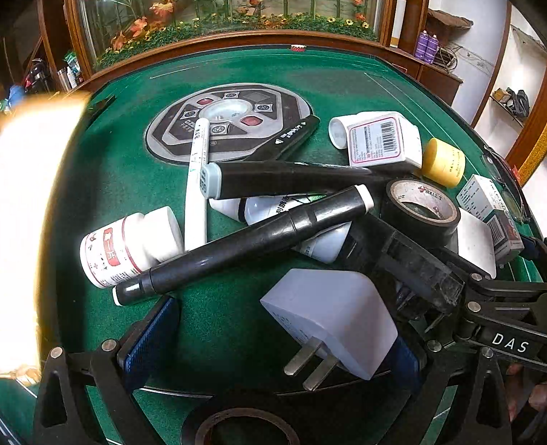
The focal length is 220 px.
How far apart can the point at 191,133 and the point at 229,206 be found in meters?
0.13

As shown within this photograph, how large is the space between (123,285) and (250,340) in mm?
73

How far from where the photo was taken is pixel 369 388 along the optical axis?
0.08 meters

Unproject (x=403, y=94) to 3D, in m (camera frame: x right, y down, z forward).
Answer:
(0.234, -0.234, 0.300)

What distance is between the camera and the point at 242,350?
0.10 m

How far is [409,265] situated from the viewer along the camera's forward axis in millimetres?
80

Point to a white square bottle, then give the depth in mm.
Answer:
[380,139], 127 mm

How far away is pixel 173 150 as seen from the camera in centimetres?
18.5

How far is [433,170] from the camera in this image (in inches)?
5.86

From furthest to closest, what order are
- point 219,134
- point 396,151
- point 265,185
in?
point 219,134 > point 396,151 > point 265,185

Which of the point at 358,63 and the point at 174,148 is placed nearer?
the point at 174,148

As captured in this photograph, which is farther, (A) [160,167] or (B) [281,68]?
(B) [281,68]

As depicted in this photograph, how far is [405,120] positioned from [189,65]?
18.67 inches

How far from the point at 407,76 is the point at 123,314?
0.63 meters

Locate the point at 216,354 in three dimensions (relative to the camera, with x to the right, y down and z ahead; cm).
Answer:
(-2.8, 6.6, 9.4)

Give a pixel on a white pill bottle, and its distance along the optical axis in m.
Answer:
(127, 248), 0.092 m

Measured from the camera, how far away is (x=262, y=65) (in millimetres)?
339

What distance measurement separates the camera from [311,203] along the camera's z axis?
9.5 cm

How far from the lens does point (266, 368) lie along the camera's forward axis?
0.298 ft

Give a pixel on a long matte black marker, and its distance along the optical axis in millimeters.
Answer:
[246, 243], 91 millimeters
